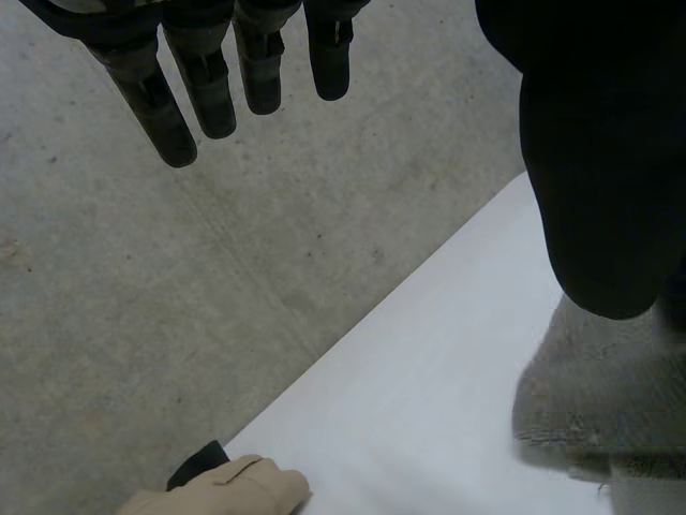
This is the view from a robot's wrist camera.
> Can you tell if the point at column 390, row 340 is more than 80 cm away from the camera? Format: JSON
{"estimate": false}
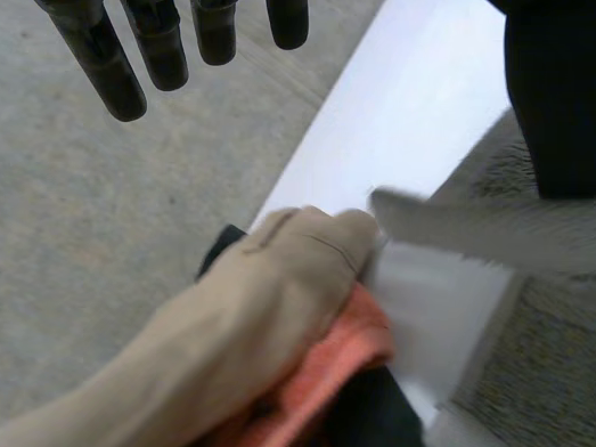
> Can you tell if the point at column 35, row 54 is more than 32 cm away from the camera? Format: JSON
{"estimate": true}
